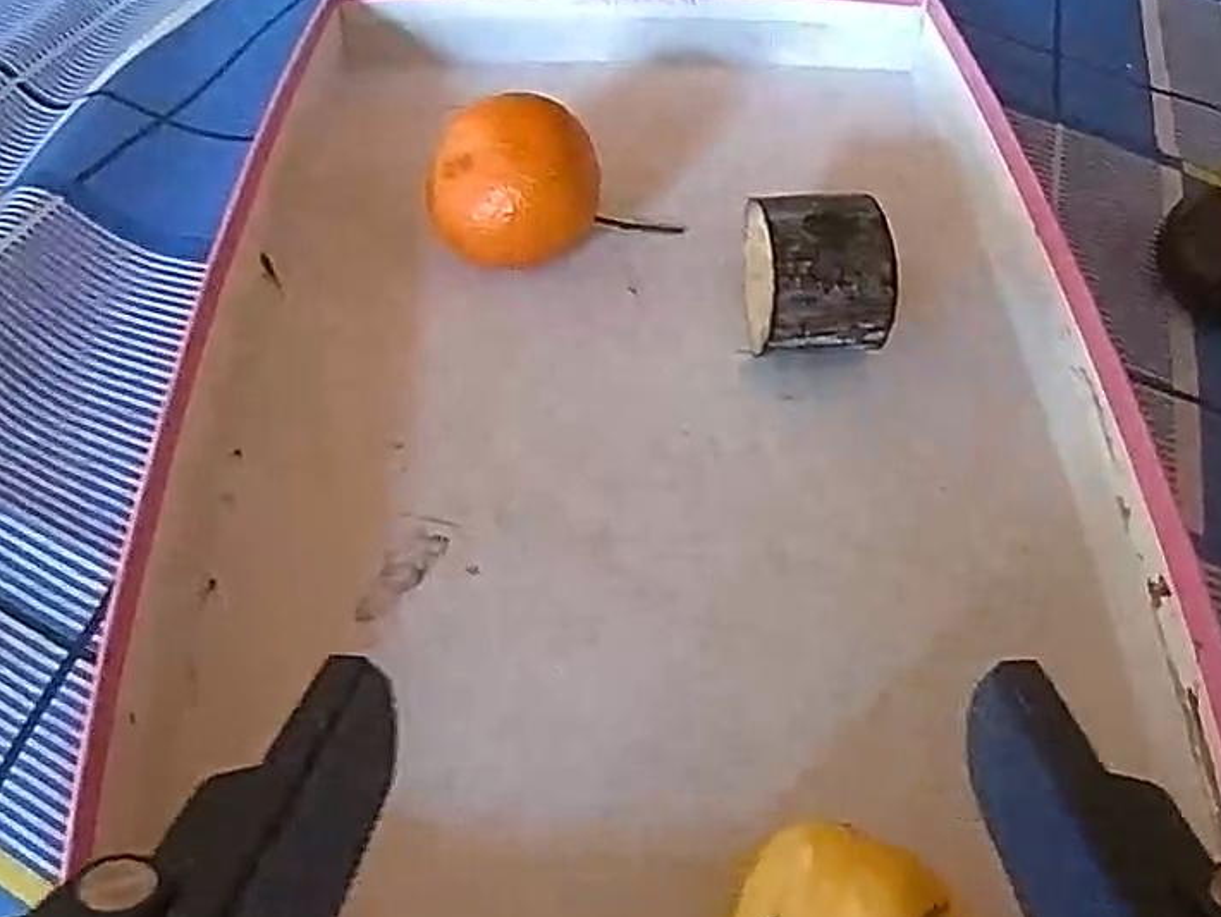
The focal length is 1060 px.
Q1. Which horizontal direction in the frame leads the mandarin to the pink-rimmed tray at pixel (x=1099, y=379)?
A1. right

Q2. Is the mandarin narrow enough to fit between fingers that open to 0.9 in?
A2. No

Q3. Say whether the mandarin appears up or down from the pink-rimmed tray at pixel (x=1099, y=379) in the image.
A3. up

